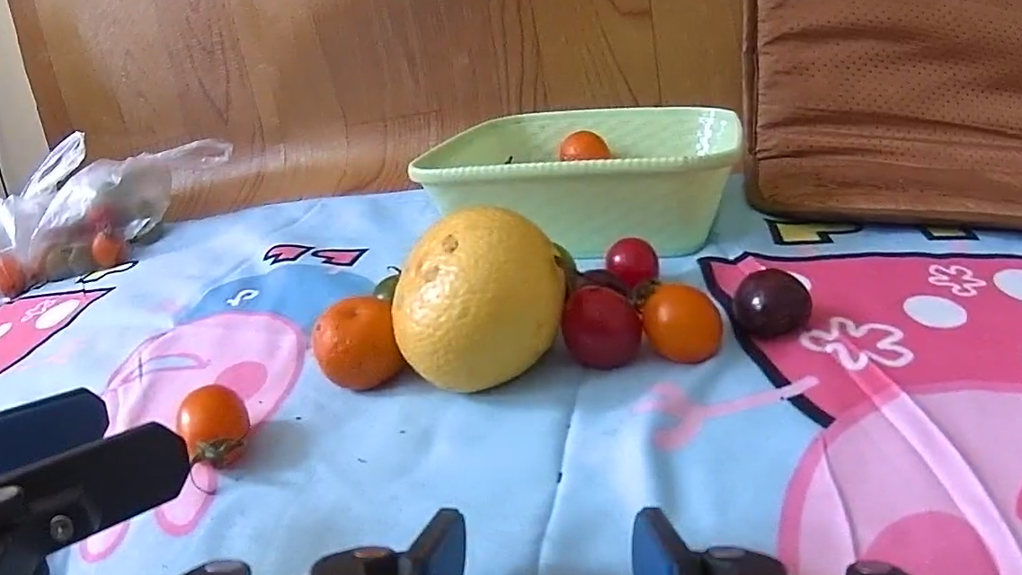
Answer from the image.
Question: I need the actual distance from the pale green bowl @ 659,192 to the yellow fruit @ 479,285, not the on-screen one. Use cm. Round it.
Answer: That's roughly 13 cm.

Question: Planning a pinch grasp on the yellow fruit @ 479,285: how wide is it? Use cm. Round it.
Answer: Approximately 6 cm.

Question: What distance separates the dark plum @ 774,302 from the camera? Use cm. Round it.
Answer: 24 cm, roughly.

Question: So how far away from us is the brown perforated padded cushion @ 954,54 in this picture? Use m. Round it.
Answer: Roughly 0.39 m.

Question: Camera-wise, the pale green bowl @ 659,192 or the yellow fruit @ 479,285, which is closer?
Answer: Closer: the yellow fruit

